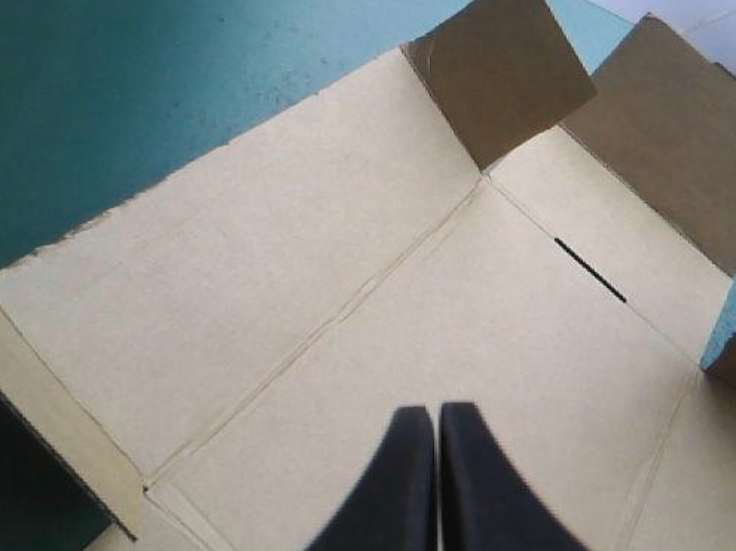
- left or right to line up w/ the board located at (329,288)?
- Left
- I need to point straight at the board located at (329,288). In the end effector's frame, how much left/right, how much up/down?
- Left: 4.9 cm, down: 6.9 cm
